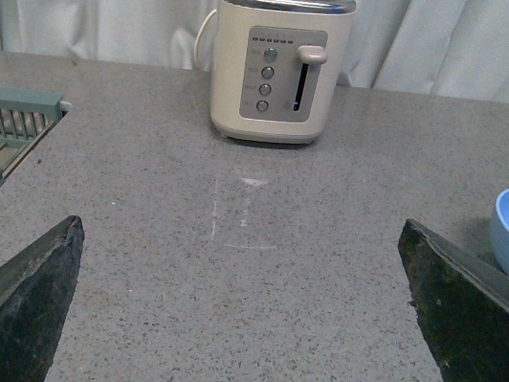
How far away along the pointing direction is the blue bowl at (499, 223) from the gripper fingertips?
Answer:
Approximately 17.5 cm.
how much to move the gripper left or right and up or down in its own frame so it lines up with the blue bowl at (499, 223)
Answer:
Right by 24.6 cm and down by 14.3 cm.
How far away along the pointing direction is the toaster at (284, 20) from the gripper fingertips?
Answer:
Approximately 34.1 cm.
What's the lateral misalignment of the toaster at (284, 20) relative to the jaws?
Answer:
Right by 7.7 cm.
